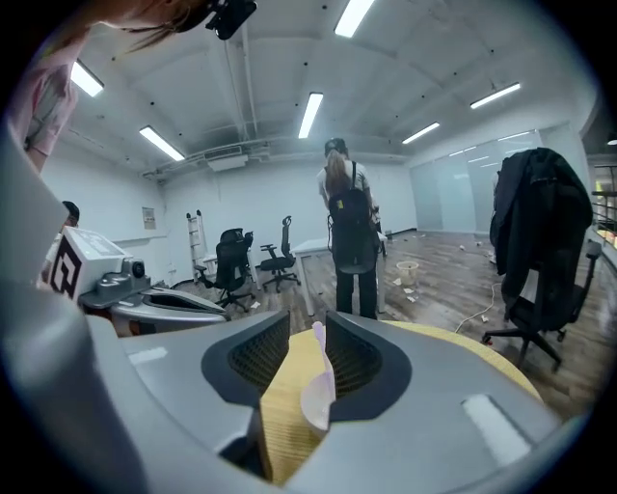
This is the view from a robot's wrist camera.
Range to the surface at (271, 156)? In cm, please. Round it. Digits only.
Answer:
335
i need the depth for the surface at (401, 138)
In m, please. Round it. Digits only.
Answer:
3.94
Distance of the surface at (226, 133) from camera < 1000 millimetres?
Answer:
No.
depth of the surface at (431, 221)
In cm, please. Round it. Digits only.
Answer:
382
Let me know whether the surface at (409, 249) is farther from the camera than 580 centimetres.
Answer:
No.
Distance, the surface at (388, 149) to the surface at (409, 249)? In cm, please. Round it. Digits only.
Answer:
347
